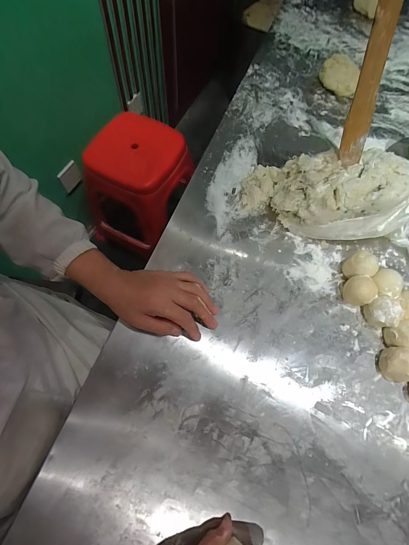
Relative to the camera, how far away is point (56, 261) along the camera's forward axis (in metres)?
0.405

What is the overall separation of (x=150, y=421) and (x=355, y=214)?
41.6cm

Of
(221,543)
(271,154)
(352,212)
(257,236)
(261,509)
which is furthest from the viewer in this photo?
(271,154)

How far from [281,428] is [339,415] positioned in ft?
0.270

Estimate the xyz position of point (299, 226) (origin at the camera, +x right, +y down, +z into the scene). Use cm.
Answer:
(15.6, -7.5, 47.6)

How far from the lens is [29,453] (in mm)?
343

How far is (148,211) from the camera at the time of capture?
0.950 meters

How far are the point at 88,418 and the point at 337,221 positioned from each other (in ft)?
1.488

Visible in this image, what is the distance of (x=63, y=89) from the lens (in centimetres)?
86.3

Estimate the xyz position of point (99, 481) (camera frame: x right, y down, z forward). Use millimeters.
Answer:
(-127, 253, 352)

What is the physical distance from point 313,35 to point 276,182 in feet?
1.797

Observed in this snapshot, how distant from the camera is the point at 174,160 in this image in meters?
1.035

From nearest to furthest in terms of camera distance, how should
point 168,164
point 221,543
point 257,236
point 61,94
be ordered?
1. point 221,543
2. point 257,236
3. point 61,94
4. point 168,164

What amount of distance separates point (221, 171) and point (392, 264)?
13.23 inches

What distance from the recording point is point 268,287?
45.7 cm

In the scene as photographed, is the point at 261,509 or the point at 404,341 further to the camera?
the point at 404,341

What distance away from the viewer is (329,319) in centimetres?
44.2

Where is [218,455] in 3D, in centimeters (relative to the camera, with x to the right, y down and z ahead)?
(1.8, 23.3, 36.8)

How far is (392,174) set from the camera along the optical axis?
438 millimetres

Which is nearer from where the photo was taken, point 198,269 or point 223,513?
point 223,513

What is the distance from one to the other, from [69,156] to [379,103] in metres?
0.913

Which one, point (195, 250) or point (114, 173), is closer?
point (195, 250)

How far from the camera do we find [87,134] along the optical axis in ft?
3.068
